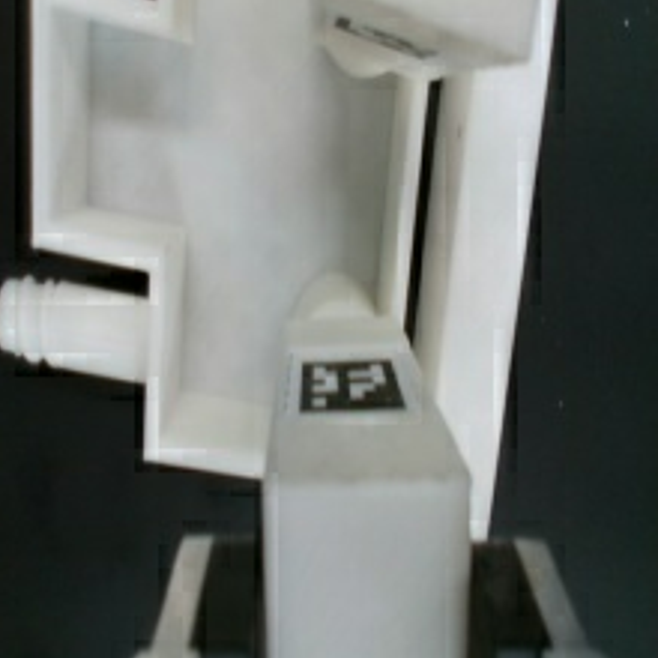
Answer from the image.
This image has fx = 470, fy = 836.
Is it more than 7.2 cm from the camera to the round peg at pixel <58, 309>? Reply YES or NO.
YES.
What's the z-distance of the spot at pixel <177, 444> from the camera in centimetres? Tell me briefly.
The spot at pixel <177, 444> sits 13.7 cm from the camera.
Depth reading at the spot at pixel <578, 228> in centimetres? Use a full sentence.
Looking through the camera, the spot at pixel <578, 228> is about 16.2 cm away.
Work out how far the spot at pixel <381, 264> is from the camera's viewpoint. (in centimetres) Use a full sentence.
The distance between the lens and the spot at pixel <381, 264> is 15.5 cm.
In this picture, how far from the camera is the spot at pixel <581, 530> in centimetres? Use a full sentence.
The spot at pixel <581, 530> appears at a camera distance of 17.8 cm.
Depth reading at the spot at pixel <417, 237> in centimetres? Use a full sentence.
The spot at pixel <417, 237> is at a depth of 15.7 cm.
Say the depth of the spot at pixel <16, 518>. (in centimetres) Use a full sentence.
The z-distance from the camera to the spot at pixel <16, 518> is 16.5 cm.
